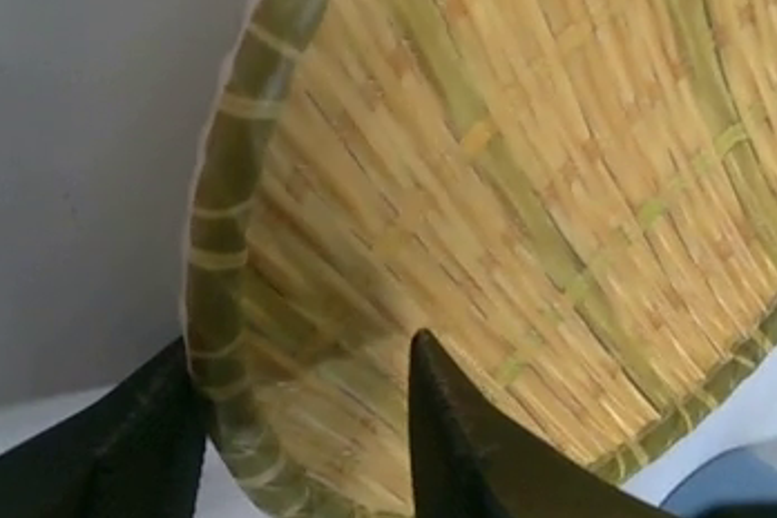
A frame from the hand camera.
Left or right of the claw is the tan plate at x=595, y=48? right
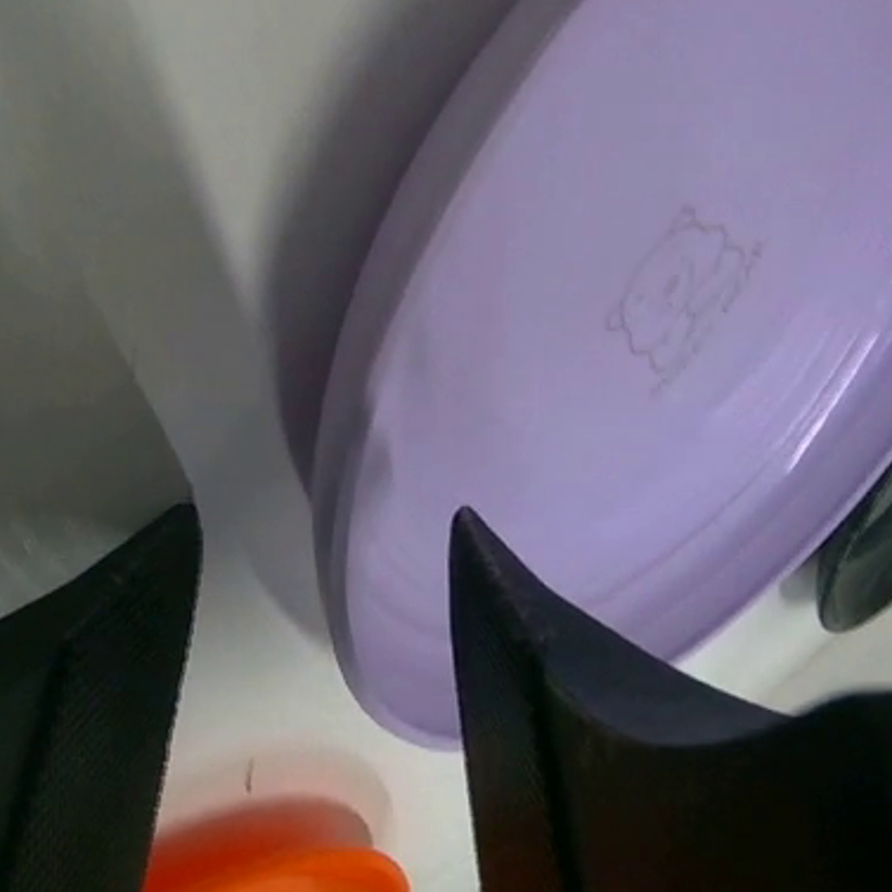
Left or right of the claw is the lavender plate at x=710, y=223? right
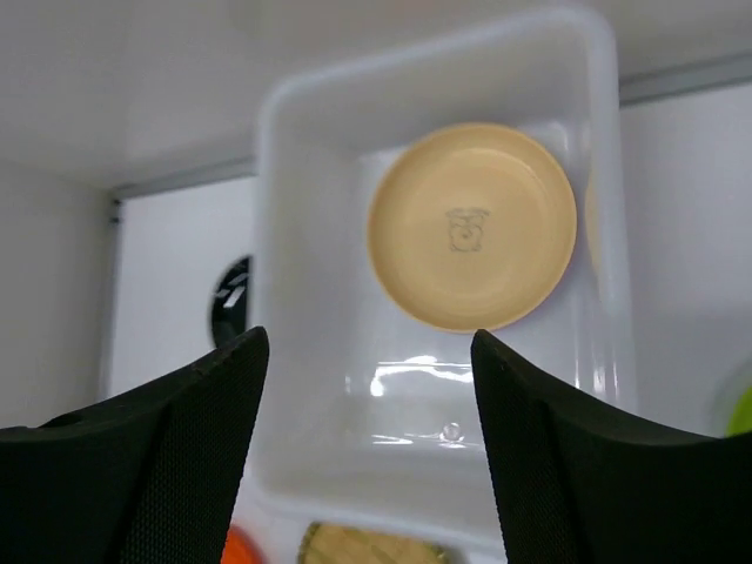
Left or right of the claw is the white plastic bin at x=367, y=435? left
